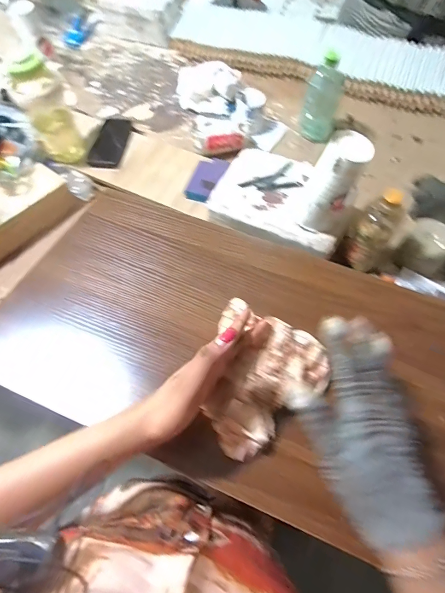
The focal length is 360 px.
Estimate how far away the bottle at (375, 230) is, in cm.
67.9
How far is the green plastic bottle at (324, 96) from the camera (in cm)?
86.9
